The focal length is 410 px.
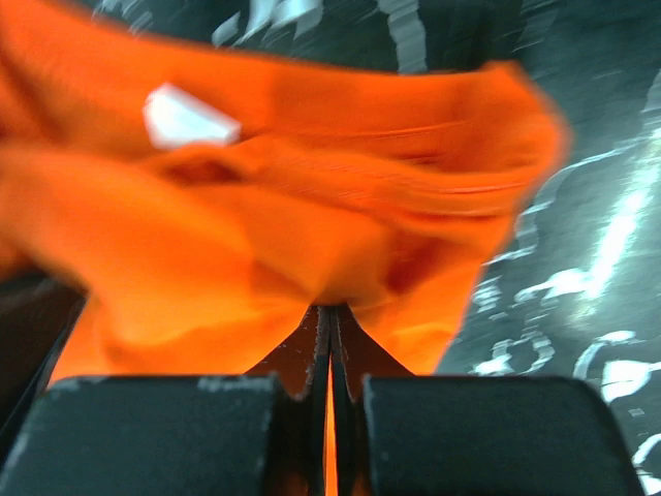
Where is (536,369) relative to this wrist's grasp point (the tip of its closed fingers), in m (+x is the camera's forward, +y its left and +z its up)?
(0.009, -0.081, -0.027)

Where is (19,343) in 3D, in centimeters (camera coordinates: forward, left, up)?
(12.6, 10.0, -2.9)

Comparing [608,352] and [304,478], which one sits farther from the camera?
[608,352]

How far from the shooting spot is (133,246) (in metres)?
0.13

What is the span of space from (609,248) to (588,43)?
0.208 feet

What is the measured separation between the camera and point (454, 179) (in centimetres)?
11.6

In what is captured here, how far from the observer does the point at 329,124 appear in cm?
12.6

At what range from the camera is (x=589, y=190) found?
0.408ft

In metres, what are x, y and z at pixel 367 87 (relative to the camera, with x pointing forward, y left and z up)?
(0.119, -0.010, 0.049)

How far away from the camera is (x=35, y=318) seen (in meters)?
0.13

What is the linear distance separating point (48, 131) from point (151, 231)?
5.6 cm

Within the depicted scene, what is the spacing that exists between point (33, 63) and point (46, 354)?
9.8 cm

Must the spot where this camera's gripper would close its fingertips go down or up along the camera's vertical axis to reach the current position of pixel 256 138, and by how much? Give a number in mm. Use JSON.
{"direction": "up", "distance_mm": 55}

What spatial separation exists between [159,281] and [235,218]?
3.6cm

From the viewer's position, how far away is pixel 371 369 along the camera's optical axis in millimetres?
82

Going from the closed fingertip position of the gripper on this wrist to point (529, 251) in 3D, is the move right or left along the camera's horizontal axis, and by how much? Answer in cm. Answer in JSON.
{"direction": "right", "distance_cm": 6.8}

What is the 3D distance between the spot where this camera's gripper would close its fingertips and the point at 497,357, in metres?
0.07

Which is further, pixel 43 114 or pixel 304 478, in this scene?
pixel 43 114

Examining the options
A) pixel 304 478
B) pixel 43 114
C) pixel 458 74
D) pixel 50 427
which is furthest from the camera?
pixel 43 114

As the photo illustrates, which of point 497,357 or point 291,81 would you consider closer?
point 291,81

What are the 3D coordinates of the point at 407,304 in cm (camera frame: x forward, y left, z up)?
(13.6, -2.4, -1.7)

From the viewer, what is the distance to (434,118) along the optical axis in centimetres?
11.9

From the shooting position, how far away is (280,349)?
0.309 feet

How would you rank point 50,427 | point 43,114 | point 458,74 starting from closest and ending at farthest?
point 50,427 < point 458,74 < point 43,114

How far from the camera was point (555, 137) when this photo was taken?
0.11m

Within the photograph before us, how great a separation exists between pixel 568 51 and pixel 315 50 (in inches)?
2.82

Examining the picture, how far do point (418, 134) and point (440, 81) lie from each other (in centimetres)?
1.6
